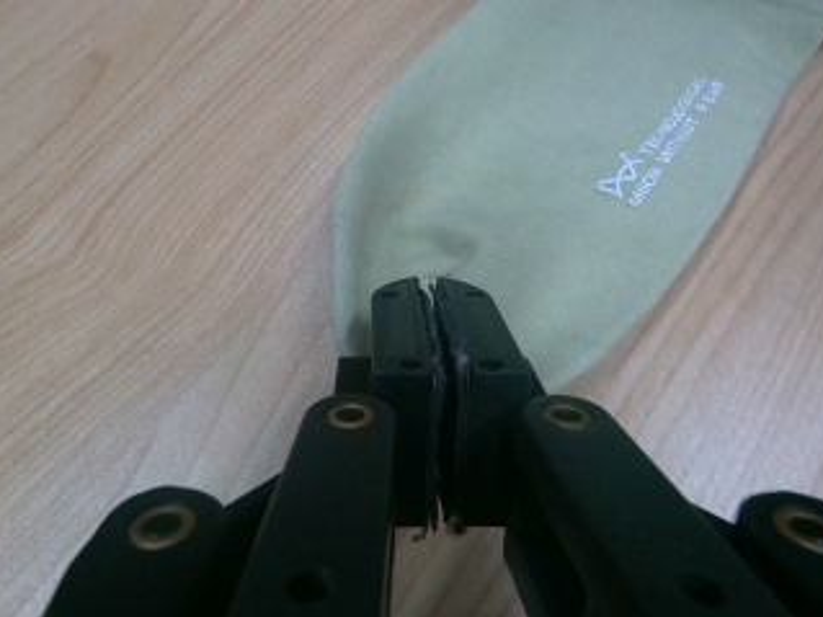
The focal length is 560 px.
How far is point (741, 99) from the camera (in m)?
0.136
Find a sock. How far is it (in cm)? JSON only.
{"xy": [561, 135], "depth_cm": 12.2}
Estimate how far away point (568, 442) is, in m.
0.065
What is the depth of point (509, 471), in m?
0.075
